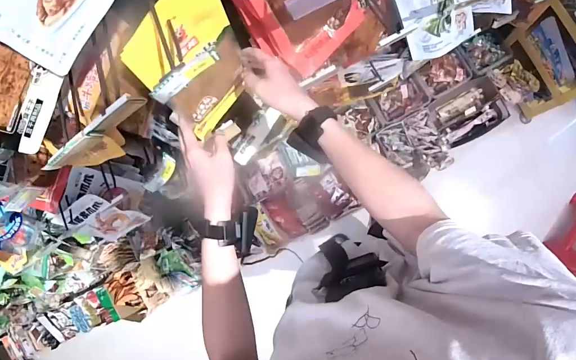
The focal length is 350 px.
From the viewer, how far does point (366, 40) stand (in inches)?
27.99

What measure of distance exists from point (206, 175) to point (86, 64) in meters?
0.282

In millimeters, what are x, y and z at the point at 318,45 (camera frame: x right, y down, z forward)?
(50, -232, 565)

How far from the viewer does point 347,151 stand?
0.443 metres

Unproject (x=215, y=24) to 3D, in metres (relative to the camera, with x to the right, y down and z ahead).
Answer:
(-0.110, -0.223, 0.459)

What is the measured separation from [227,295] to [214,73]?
0.336 metres

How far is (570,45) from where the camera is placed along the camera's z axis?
0.817 metres

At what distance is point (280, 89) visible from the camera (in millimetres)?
490

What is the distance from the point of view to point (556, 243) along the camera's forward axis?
3.641 feet

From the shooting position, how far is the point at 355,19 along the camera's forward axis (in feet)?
1.896

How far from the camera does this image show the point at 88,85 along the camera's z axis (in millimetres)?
494

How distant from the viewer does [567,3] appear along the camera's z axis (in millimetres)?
642

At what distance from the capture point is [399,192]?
15.96 inches

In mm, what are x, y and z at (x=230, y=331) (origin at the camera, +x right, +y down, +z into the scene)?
(-81, 206, 433)
